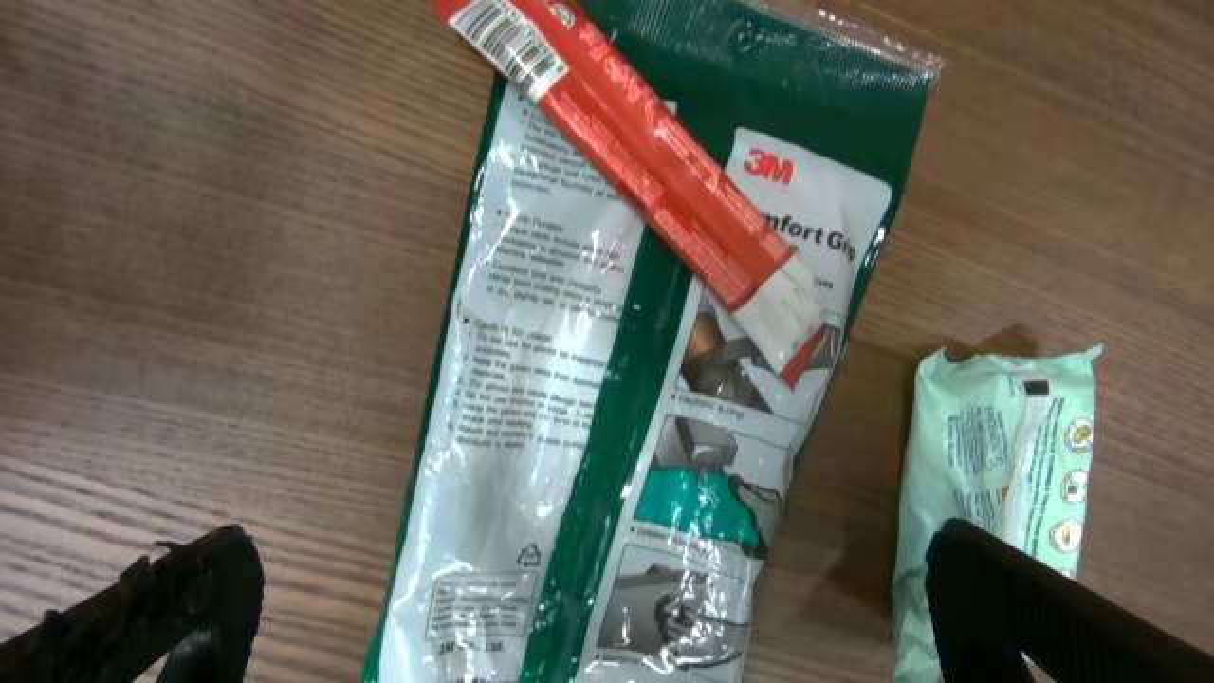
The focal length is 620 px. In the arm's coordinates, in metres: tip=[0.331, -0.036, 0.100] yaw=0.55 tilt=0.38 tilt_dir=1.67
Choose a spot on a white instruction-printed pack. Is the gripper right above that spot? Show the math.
White instruction-printed pack: pixel (617, 425)
Going straight down, the gripper lands at: (551, 412)
Error right in the picture ≈ 0.021 m
Error up in the picture ≈ -0.006 m
Picture right, in the arm's axes = (cos(yaw), sin(yaw)) = (cos(0.55), sin(0.55)) = (0.853, 0.523)
Picture up, in the arm's axes = (-sin(yaw), cos(yaw)) = (-0.523, 0.853)
Move = error right * picture right + error up * picture up = 0.021 * (0.853, 0.523) + (-0.006) * (-0.523, 0.853) = (0.021, 0.006) m
New position = tip + move = (0.331, -0.036) + (0.021, 0.006) = (0.352, -0.030) m
Distance to move = sqrt(0.021^2 + 0.006^2) = 0.022 m
Lined up (within 0.02 m)? 0.022 >= 0.02, so no
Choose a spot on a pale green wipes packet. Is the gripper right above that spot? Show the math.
Pale green wipes packet: pixel (1006, 408)
Going straight down, the gripper lands at: (551, 412)
Error right in the picture ≈ 0.152 m
Error up in the picture ≈ -0.001 m
Picture right, in the arm's axes = (cos(yaw), sin(yaw)) = (cos(0.55), sin(0.55)) = (0.853, 0.523)
Picture up, in the arm's axes = (-sin(yaw), cos(yaw)) = (-0.523, 0.853)
Move = error right * picture right + error up * picture up = 0.152 * (0.853, 0.523) + (-0.001) * (-0.523, 0.853) = (0.130, 0.079) m
New position = tip + move = (0.331, -0.036) + (0.130, 0.079) = (0.461, 0.043) m
Distance to move = sqrt(0.130^2 + 0.079^2) = 0.152 m
Lined up (within 0.02 m)? 0.152 >= 0.02, so no
